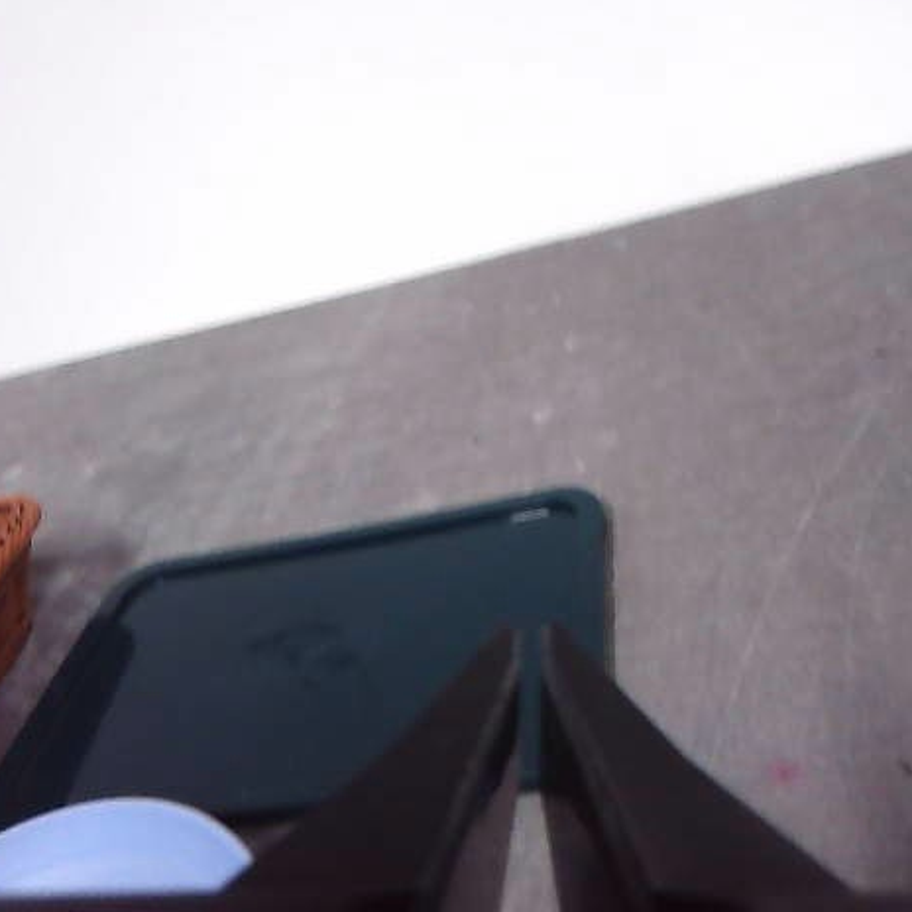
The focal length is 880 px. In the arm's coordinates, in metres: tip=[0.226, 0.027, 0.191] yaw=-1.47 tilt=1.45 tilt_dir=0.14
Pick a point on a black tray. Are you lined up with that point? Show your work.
Black tray: pixel (335, 657)
Going straight down, the gripper lands: below the image
Gap right in the image ≈ -0.140 m
Gap up in the image ≈ 0.204 m
Image right, in the arm's axes = (cos(yaw), sin(yaw)) = (cos(-1.47), sin(-1.47)) = (0.101, -0.995)
Image up, in the arm's axes = (-sin(yaw), cos(yaw)) = (0.995, 0.101)
Move = gap right · image right + gap up · image up = -0.140 · (0.101, -0.995) + 0.204 · (0.995, 0.101) = (0.189, 0.160) m
New position = tip + move = (0.226, 0.027) + (0.189, 0.160) = (0.415, 0.187) m
Length of the move = √(0.189² + 0.160²) = 0.248 m
Lined up (within 0.02 m)? 0.248 ≥ 0.02, so no
